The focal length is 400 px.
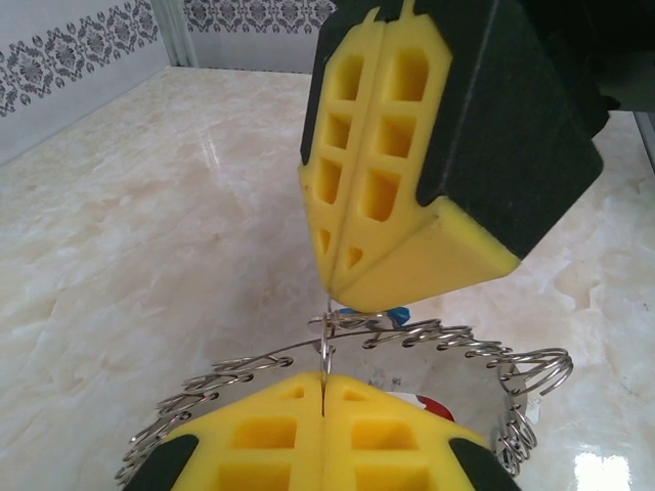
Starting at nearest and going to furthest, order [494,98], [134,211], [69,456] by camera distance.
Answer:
[494,98], [69,456], [134,211]

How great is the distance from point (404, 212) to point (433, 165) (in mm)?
11

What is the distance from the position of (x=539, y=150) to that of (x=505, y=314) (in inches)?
8.67

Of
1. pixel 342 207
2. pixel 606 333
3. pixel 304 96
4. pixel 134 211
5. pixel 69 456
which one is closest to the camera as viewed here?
pixel 342 207

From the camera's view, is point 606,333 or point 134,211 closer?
point 606,333

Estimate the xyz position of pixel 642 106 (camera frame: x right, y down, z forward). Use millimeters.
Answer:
(77, -34, 95)

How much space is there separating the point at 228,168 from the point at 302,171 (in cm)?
35.6

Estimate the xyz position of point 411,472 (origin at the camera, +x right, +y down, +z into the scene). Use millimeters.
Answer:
(14, 33, 59)

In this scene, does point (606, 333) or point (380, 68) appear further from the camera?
point (606, 333)

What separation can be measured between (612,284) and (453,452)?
290 millimetres

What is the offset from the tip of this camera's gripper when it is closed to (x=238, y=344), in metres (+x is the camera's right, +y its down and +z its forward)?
(-0.056, 0.031, 0.181)

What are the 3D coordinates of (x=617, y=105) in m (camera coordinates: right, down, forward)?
(0.074, -0.036, 0.099)

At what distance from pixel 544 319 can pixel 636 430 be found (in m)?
0.08

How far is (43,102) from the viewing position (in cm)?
56.7

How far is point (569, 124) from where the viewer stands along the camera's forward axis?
0.264ft

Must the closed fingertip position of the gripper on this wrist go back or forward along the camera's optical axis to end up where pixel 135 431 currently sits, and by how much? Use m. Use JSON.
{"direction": "forward", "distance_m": 0.142}

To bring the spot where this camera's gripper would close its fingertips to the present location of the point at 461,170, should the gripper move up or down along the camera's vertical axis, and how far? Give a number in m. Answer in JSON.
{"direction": "up", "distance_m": 0.048}

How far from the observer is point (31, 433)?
0.790ft

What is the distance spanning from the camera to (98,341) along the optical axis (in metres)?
0.29

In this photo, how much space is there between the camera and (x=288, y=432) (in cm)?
7.2

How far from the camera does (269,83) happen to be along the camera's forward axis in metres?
0.62

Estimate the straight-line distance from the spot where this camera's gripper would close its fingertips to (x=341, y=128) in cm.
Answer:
6.4

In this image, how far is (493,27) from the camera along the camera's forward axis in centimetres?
6.2

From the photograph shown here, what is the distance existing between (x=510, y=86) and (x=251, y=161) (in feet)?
1.33

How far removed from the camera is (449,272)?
86 millimetres

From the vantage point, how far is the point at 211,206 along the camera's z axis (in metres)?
0.40
